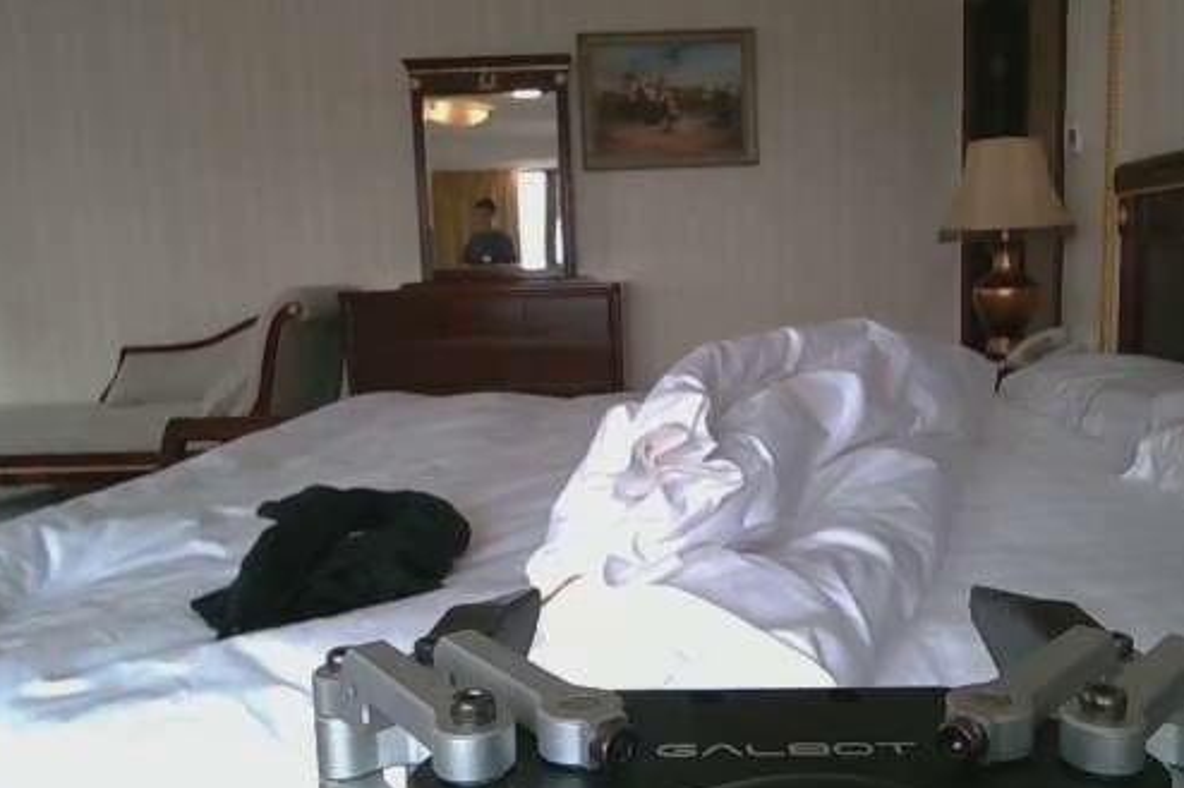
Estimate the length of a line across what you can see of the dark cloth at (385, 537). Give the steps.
True span: about 26.0 cm
Edges: (240, 568), (466, 520)
Span in pixels = sqrt((466 - 240)^2 + (568 - 520)^2) = 231 px
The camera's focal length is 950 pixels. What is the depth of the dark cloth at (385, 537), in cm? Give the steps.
Distance from the camera = focal length * true span / span in pixels = 950 * 26.0 / 231 = 106.9 cm
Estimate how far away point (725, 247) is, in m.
4.36
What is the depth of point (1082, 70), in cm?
298.6
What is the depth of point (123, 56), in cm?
418.0
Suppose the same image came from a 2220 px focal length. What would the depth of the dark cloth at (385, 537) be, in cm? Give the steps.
Distance from the camera = focal length * true span / span in pixels = 2220 * 26.0 / 231 = 249.9 cm
